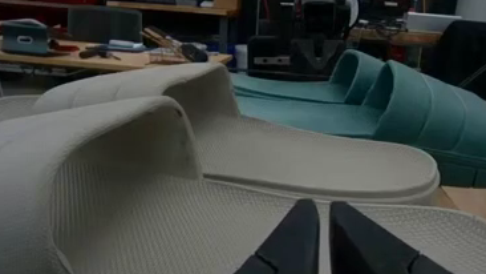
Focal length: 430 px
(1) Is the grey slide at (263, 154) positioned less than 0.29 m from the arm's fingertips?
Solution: yep
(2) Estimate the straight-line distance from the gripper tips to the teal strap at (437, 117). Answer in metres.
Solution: I estimate 0.191 m.
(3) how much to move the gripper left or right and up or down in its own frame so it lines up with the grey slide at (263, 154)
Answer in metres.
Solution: It's 0.021 m left and 0.029 m down.
